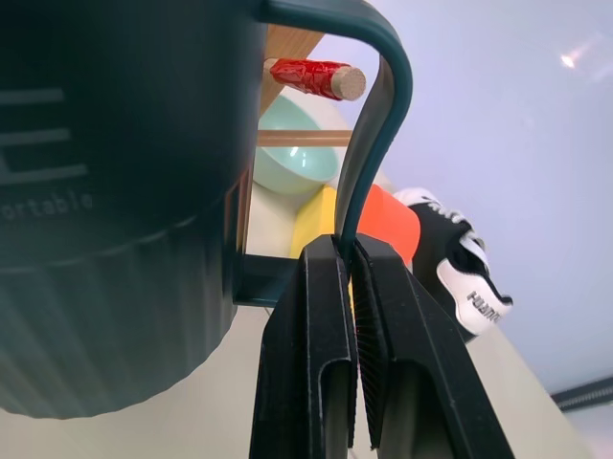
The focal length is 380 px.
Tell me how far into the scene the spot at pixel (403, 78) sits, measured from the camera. 6.2 cm.
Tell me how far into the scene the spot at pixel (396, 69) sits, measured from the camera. 6.1 cm.
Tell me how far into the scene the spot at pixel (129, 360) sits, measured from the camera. 8.7 cm.
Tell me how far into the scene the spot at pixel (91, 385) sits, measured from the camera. 8.9 cm.
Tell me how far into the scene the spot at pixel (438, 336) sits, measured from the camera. 6.2 cm.
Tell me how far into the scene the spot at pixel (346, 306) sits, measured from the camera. 6.7 cm.
